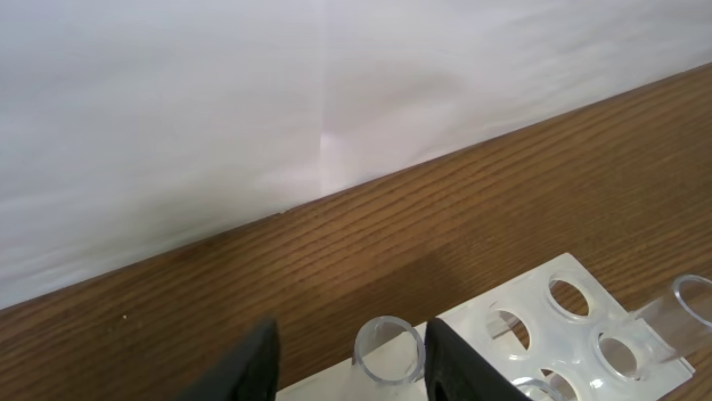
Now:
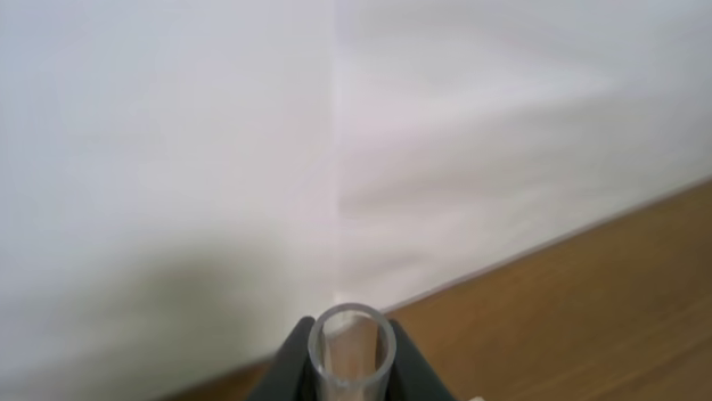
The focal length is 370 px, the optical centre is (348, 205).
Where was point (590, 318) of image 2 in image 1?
[663, 183]
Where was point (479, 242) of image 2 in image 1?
[523, 77]
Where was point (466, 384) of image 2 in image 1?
[504, 261]
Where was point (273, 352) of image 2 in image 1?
[233, 223]
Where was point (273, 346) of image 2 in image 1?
[231, 213]
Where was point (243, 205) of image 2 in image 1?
out of view
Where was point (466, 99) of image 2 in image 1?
out of view
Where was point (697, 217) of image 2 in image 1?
out of view
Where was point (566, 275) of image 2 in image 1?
[627, 134]
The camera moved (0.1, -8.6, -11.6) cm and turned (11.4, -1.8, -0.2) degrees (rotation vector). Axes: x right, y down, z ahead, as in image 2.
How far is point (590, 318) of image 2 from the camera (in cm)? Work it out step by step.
Same point in image 1: (663, 183)
Lens distortion: small
With the camera's turn undone = (663, 183) rotated by (-11.4, 1.8, 0.2) degrees = (686, 259)
Shift in x = 686 − 590 = 96 px
Pixels from centre = 686 − 348 = 338 px
Depth = (focal length × move right − pixels from centre × move ahead) ÷ shift = (370 × 0.1 − 338 × (-11.6)) ÷ 96 = (37 − (-3920.8)) ÷ 96 = 3957.8 ÷ 96 = 41.2 cm
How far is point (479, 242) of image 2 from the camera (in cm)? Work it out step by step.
Same point in image 1: (523, 77)
Lens distortion: small
With the camera's turn undone = (523, 77) rotated by (-11.4, 1.8, 0.2) degrees = (529, 154)
Shift in y = 154 − 242 = -88 px
Pixels from centre = 154 − 205 = -51 px
Depth = (focal length × move down − pixels from centre × move ahead) ÷ shift = (370 × (-8.6) − (-51) × (-11.6)) ÷ (-88) = (-3182 − 591.6) ÷ (-88) = -3773.6 ÷ (-88) = 42.9 cm
